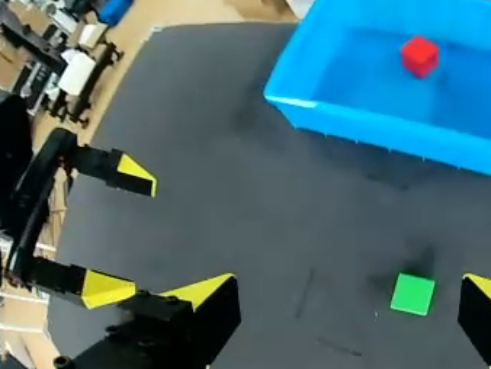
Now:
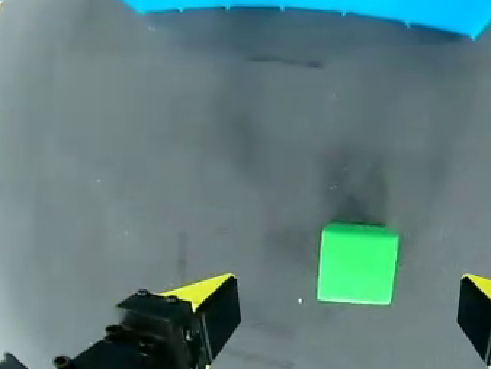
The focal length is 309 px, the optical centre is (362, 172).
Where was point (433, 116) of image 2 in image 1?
[465, 223]
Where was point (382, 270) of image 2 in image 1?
[424, 296]
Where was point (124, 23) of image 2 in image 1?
[278, 127]
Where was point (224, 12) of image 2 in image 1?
[354, 144]
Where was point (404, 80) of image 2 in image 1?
[452, 201]
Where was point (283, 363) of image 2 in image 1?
[355, 353]
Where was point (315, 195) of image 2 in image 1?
[396, 258]
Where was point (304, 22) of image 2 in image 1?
[400, 160]
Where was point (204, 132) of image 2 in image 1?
[336, 214]
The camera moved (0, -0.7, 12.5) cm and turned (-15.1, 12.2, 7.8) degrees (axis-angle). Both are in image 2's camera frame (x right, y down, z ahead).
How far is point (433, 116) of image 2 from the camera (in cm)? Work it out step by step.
Match in image 1: (465, 223)
Lens distortion: too large to triangulate
Depth ≈ 14.4 cm
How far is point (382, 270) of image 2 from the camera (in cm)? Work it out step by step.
Match in image 1: (424, 296)
Lens distortion: too large to triangulate
Depth ≈ 11.2 cm
